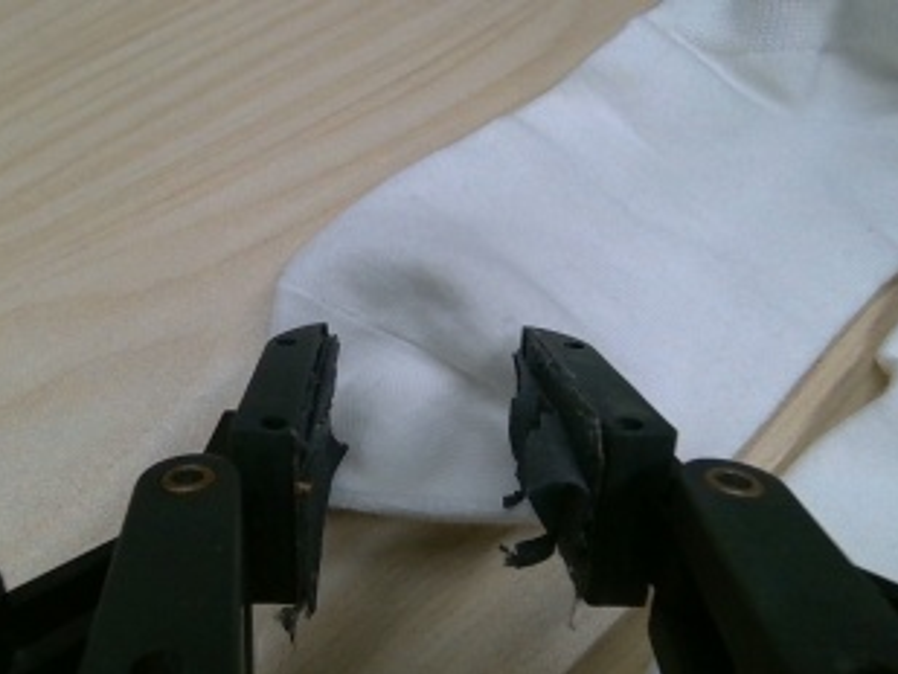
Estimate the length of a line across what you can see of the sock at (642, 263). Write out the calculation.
True size ≈ 8.2 cm
Edges: (537, 101), (753, 432)
Apparent size = sqrt((753 - 537)^2 + (432 - 101)^2) = 395 px
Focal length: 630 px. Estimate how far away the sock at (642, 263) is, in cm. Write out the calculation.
Depth = focal length * true size / apparent size = 630 * 8.2 / 395 = 13.1 cm
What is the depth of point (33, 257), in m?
0.124
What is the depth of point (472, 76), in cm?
15.6
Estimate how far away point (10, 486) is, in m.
0.104
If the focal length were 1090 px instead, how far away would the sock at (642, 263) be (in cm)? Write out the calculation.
Depth = focal length * true size / apparent size = 1090 * 8.2 / 395 = 22.6 cm
